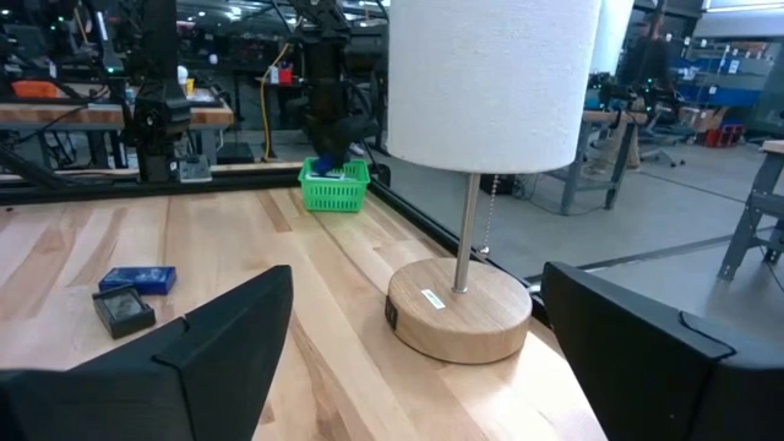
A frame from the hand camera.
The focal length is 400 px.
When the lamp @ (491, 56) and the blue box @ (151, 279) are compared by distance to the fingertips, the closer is the lamp.
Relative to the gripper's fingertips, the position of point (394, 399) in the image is lower.
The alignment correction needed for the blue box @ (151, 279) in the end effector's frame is 250 mm to the left and 141 mm down.
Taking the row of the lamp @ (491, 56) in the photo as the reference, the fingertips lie below it.
